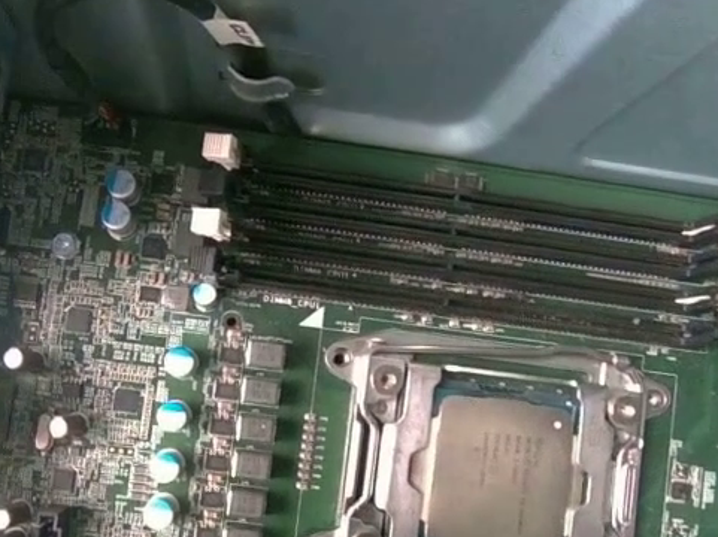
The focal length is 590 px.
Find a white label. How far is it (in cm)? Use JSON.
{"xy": [229, 30], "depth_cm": 13.2}
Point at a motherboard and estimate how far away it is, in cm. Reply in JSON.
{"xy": [223, 316], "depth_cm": 17.2}
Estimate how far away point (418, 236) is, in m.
0.174
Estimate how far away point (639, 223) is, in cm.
17.7
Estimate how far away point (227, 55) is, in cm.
14.3
